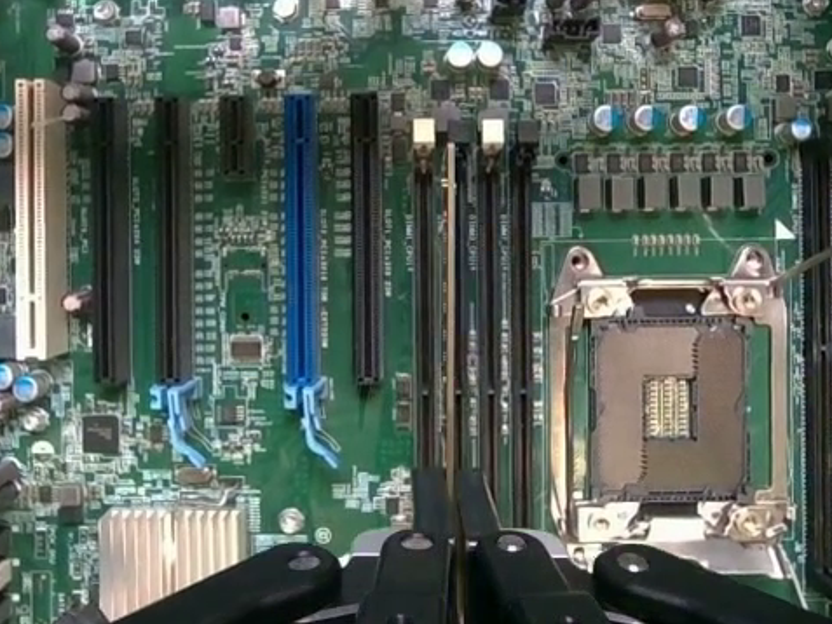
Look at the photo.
the empty processor socket near (667, 405)_width: 4.9 centimeters
the slot bank near (489, 311) camera depth: 21.8 centimeters
the empty processor socket near (667, 405) depth: 22.0 centimeters
